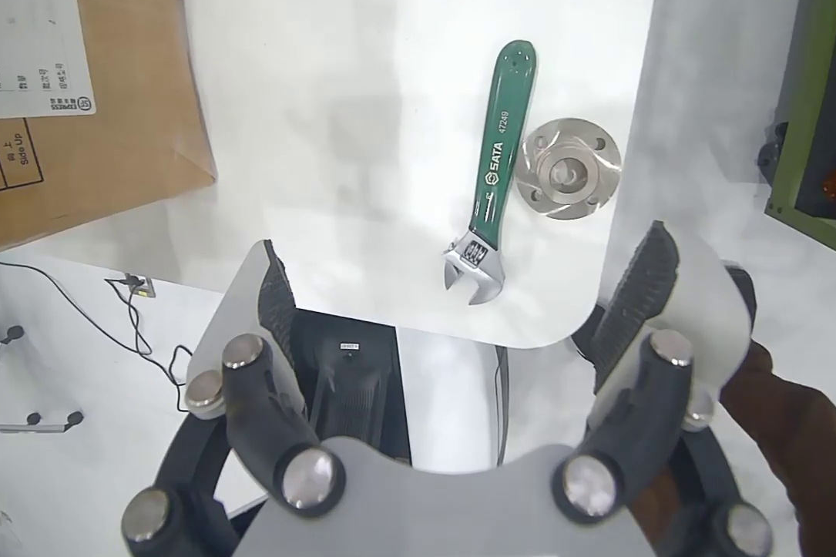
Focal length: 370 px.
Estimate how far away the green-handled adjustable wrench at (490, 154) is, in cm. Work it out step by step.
Real size ~ 13.6 cm
Opposite edges: (472, 277), (507, 45)
Size in the image = sqrt((507 - 472)**2 + (277 - 45)**2) = 235 px
Distance from the camera = focal length * real size / size in the image = 370 * 13.6 / 235 = 21.4 cm
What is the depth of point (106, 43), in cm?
19.3
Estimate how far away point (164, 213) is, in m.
0.299
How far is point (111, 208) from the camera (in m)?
0.207
